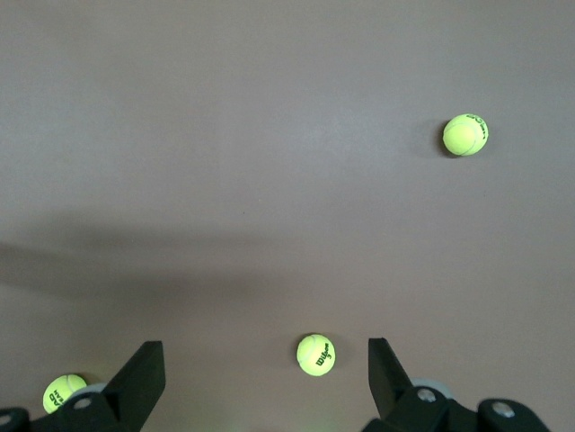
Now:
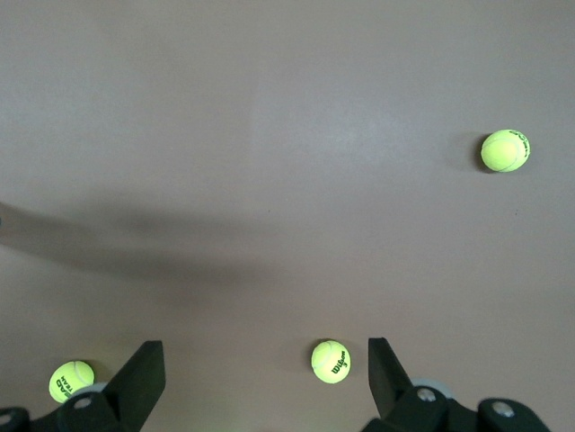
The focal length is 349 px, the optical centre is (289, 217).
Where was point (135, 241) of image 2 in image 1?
[116, 253]
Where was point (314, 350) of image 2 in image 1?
[299, 344]
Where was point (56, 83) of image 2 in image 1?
[28, 106]
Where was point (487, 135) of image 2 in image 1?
[447, 121]
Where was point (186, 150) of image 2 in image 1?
[158, 161]
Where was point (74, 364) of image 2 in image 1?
[66, 378]
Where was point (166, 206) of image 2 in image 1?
[144, 216]
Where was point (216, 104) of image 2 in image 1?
[184, 114]
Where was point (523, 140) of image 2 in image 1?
[480, 123]
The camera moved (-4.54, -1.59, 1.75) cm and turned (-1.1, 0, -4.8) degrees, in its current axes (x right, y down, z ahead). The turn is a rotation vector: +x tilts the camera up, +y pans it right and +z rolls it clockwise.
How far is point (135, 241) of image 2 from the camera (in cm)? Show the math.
Same point in image 1: (116, 253)
Lens distortion: small
With the camera's turn undone = (116, 253) rotated by (1.1, 0, 4.8) degrees = (114, 232)
Parallax in x = 114 - 135 = -21 px
Pixels from centre = 114 - 289 = -175 px
Depth = (focal length * move right - pixels from centre * move ahead) / parallax = (349 * (-4.54) - (-175) * 1.75) / (-21) = (-1584.46 - (-306.25)) / (-21) = -1278.21 / (-21) = 60.9 cm
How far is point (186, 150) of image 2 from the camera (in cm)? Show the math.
Same point in image 1: (158, 161)
Lens distortion: small
With the camera's turn undone = (158, 161) rotated by (1.1, 0, 4.8) degrees = (163, 143)
Parallax in x = 163 - 186 = -23 px
Pixels from centre = 163 - 289 = -126 px
Depth = (focal length * move right - pixels from centre * move ahead) / parallax = (349 * (-4.54) - (-126) * 1.75) / (-23) = (-1584.46 - (-220.5)) / (-23) = -1363.96 / (-23) = 59.3 cm
